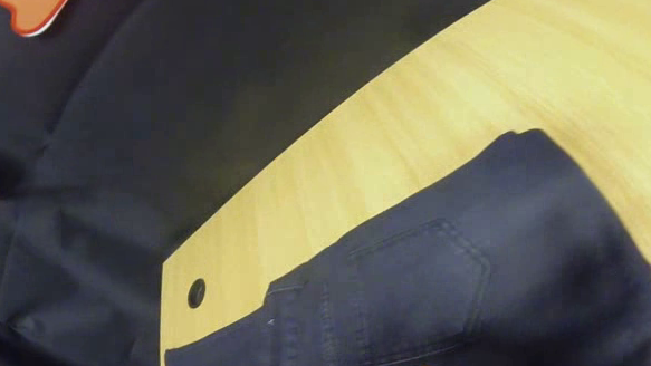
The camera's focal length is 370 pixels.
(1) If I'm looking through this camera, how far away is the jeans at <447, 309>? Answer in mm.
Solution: Around 219 mm
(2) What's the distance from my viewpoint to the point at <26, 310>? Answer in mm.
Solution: Around 532 mm
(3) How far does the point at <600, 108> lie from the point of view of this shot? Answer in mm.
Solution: Around 238 mm
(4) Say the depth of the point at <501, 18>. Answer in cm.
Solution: Around 37.1 cm
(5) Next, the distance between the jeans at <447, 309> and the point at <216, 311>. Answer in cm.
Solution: Around 34.1 cm
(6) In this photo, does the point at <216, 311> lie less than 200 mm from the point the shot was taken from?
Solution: Nope
